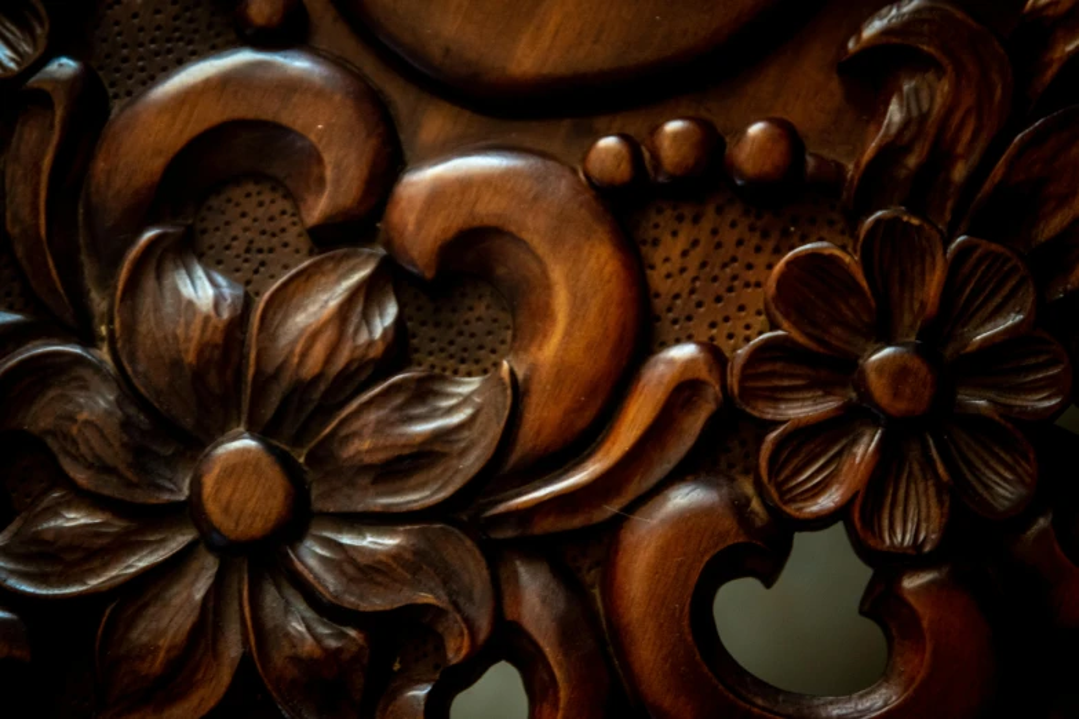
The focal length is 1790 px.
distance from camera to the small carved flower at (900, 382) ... 28.9 centimetres
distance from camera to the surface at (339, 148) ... 30.8 centimetres
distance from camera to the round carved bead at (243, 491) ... 30.0 centimetres
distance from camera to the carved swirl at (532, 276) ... 30.2 centimetres
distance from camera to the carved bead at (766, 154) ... 29.6 centimetres
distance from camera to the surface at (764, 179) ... 29.7 centimetres
